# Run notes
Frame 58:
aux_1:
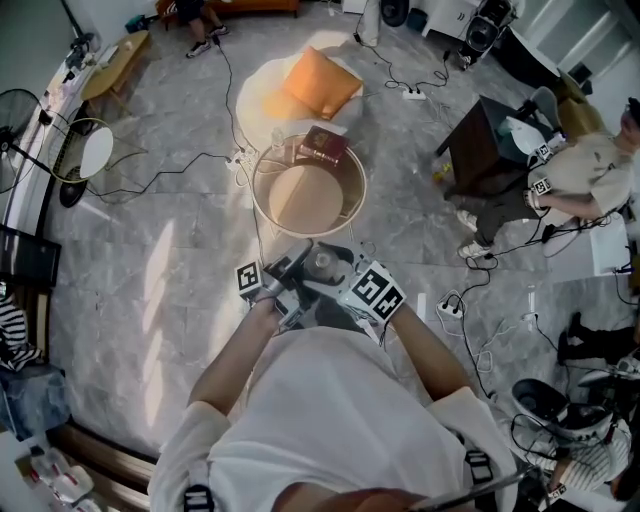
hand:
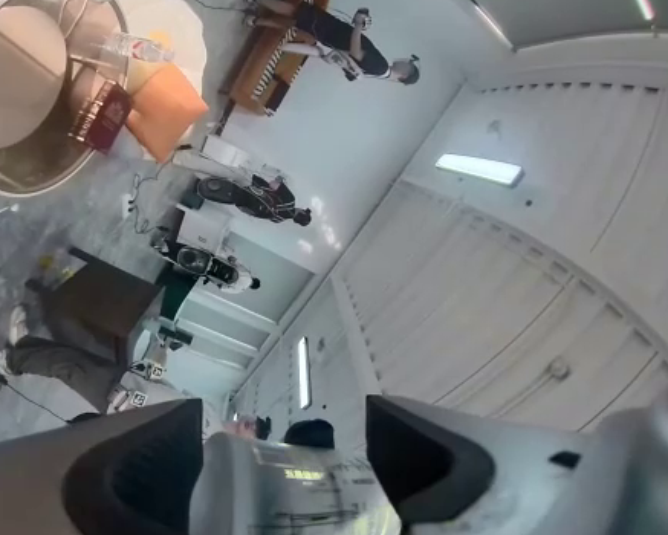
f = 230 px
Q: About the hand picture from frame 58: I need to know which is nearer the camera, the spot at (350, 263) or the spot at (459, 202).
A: That's the spot at (459, 202).
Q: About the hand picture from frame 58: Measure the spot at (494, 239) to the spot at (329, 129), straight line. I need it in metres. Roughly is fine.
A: I get 2.7 metres.
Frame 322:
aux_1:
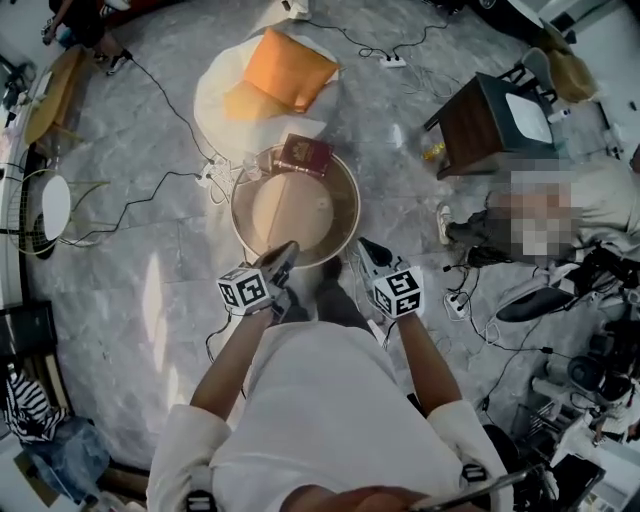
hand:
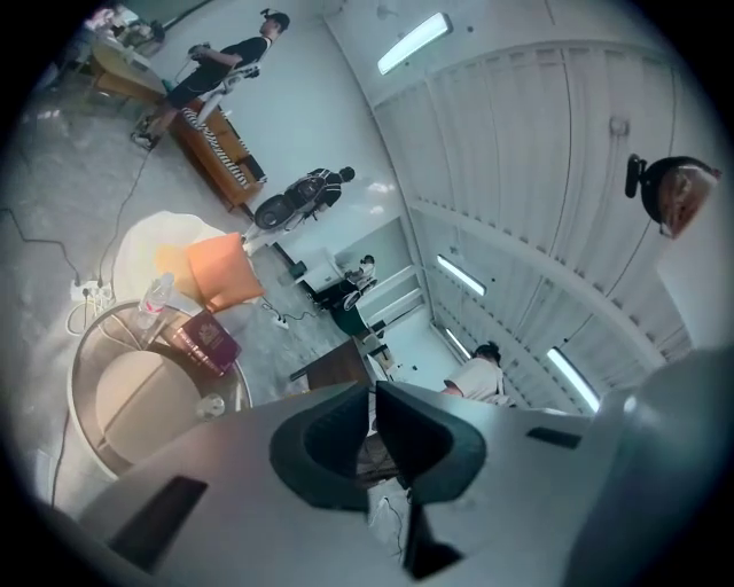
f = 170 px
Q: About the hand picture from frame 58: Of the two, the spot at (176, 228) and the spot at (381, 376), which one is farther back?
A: The spot at (176, 228) is further.
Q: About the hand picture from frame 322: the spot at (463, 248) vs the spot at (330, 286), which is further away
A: My answer is the spot at (330, 286).
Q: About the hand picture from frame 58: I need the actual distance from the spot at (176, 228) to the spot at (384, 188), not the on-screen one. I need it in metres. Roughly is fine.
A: My estimate is 3.4 metres.
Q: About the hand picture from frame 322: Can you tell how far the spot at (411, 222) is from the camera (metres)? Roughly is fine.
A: It's roughly 3.8 metres from the lens.
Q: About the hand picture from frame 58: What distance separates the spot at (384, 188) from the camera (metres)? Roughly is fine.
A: About 3.8 metres from the camera.
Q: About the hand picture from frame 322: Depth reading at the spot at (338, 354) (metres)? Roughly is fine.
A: Close to 1.5 metres.
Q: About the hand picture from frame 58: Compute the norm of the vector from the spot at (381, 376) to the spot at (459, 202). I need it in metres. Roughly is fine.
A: The distance is about 2.1 metres.
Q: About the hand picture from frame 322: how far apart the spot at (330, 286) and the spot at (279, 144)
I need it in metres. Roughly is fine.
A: roughly 2.8 metres
